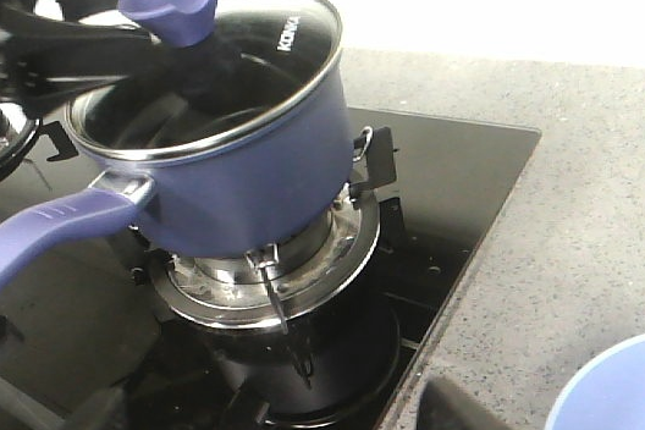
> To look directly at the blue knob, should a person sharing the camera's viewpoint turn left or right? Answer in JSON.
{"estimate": "left"}
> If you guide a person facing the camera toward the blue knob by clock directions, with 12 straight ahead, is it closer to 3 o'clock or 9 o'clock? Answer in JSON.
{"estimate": "3 o'clock"}
